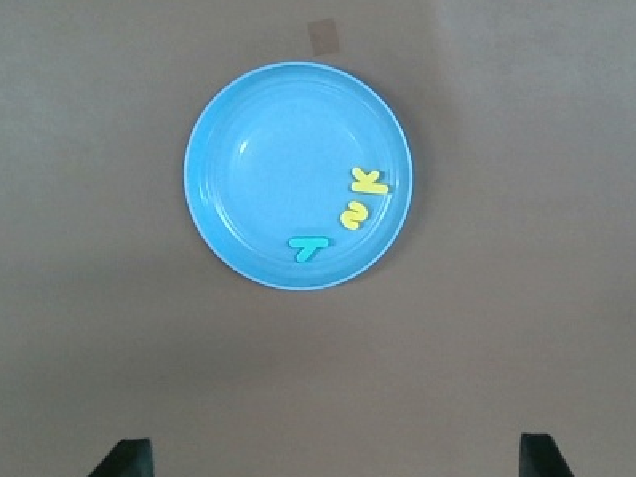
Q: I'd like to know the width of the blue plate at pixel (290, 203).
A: 19.7 cm
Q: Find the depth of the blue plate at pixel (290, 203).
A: 55.7 cm
